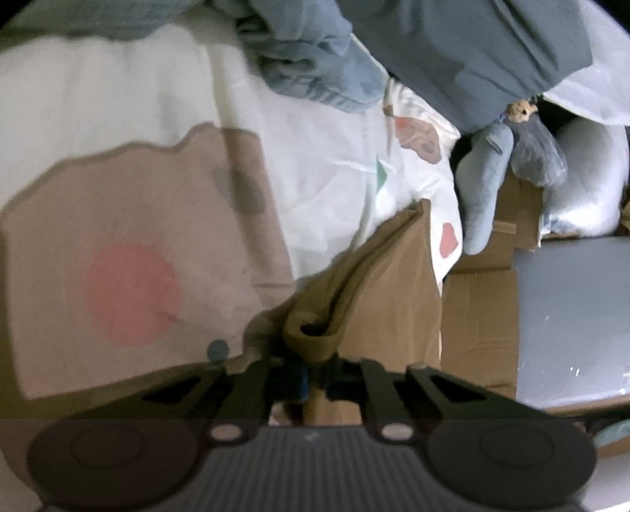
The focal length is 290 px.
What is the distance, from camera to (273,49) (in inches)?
4.89

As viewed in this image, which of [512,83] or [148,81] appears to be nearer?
[148,81]

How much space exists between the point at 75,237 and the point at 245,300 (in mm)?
77

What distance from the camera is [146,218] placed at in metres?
0.086

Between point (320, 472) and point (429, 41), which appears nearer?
point (320, 472)

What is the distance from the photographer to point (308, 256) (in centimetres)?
17.1

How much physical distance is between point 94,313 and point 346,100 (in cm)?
20.9

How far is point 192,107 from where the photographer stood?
0.101m

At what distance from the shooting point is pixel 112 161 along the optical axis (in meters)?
0.073

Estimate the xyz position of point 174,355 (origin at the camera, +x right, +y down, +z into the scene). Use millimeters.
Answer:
(-49, 27, 94)

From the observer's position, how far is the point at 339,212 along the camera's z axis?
197 mm

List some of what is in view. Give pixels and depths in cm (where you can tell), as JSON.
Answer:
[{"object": "brown garment", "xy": [378, 284]}, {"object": "white sheet", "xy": [323, 189], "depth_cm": 18.2}, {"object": "pink circle", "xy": [134, 291], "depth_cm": 8.2}]

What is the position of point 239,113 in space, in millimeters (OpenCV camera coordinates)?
(-35, -79, 123)

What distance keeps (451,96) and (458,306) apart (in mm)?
485

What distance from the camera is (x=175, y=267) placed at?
96mm

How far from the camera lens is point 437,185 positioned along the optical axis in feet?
1.296

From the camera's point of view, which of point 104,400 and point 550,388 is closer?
point 104,400

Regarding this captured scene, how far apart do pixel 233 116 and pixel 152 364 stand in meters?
0.112
